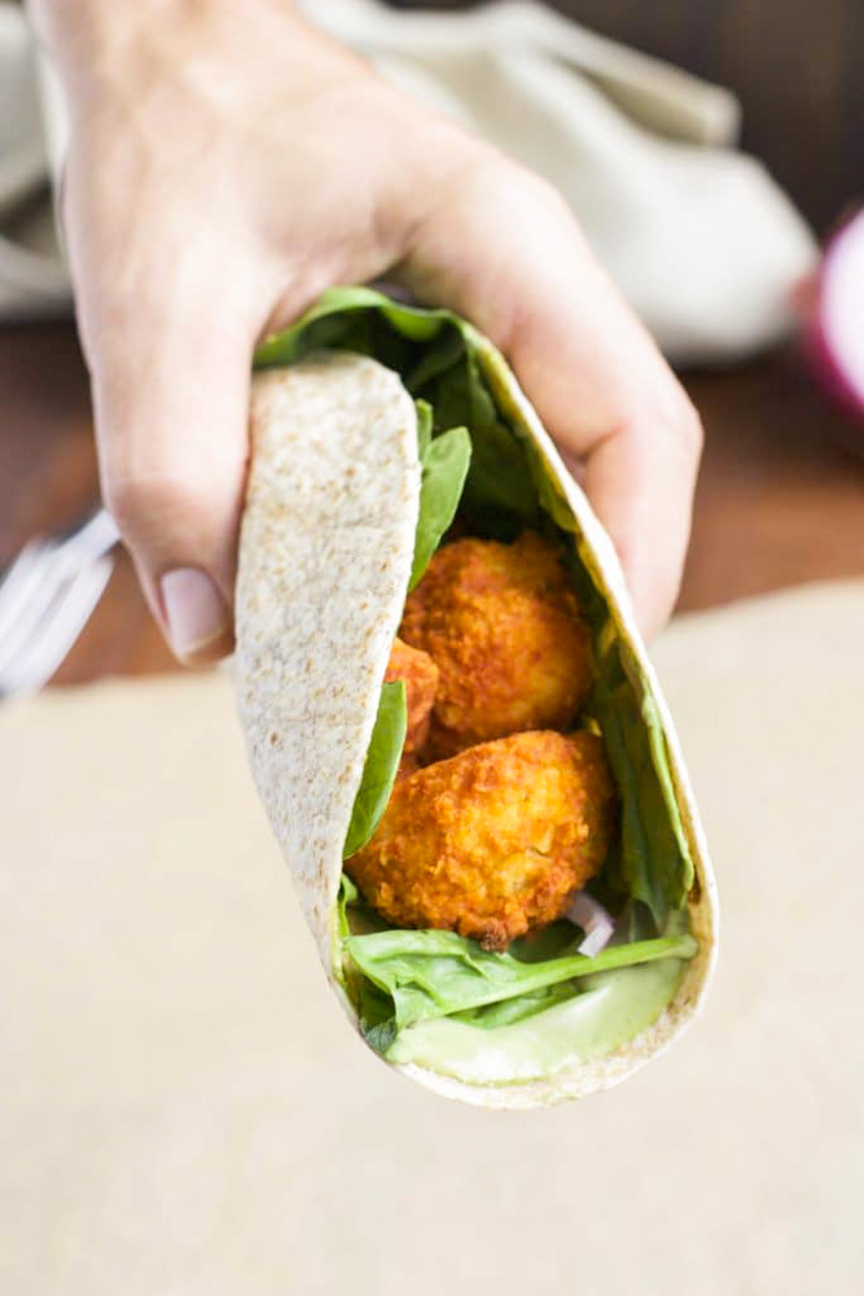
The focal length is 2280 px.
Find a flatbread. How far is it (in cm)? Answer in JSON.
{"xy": [354, 625], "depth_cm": 40.4}
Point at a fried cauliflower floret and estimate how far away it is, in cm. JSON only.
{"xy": [492, 836], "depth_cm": 41.1}
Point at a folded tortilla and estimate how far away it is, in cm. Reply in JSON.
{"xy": [346, 646], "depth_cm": 40.4}
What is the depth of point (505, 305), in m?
0.487
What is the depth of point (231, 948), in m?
0.606
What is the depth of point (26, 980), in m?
0.601
